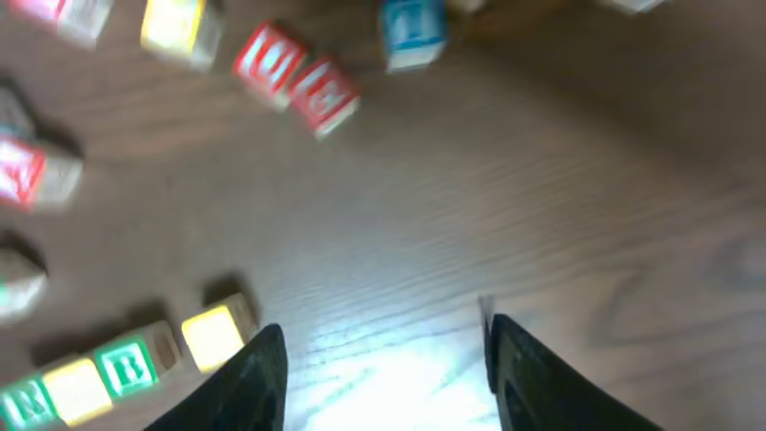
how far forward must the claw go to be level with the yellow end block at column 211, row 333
Approximately 102 mm.
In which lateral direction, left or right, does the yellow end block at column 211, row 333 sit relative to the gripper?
Confirmed: left.
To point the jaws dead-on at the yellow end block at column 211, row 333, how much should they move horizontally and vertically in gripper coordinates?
Move the gripper 98 mm to the left and 85 mm down.
